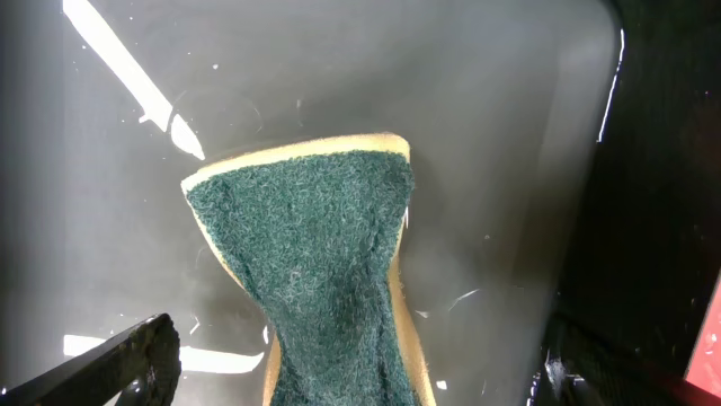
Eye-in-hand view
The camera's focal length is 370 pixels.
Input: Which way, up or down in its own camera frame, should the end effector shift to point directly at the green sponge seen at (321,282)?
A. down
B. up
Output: B. up
